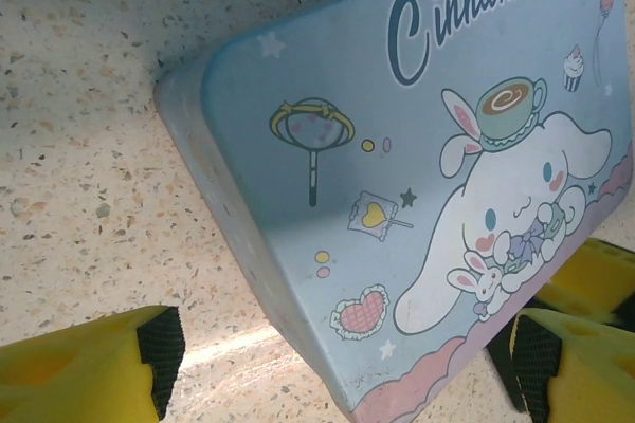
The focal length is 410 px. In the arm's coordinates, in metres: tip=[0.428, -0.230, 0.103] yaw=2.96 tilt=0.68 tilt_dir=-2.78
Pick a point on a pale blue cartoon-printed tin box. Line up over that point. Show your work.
Pale blue cartoon-printed tin box: at (405, 150)
Where the gripper would land: (311, 304)
Offset right in the image ≈ 0.029 m
Offset up in the image ≈ 0.038 m
Image right, in the arm's axes = (cos(yaw), sin(yaw)) = (cos(2.96), sin(2.96)) = (-0.984, 0.181)
Image up, in the arm's axes = (-sin(yaw), cos(yaw)) = (-0.181, -0.984)
Move = offset right · image right + offset up · image up = 0.029 · (-0.984, 0.181) + 0.038 · (-0.181, -0.984) = (-0.035, -0.032) m
New position = tip + move = (0.428, -0.230) + (-0.035, -0.032) = (0.393, -0.262) m
Length of the move = √((-0.035)² + (-0.032)²) = 0.047 m
Lined up before moving (within 0.02 m)? 0.047 ≥ 0.02, so no
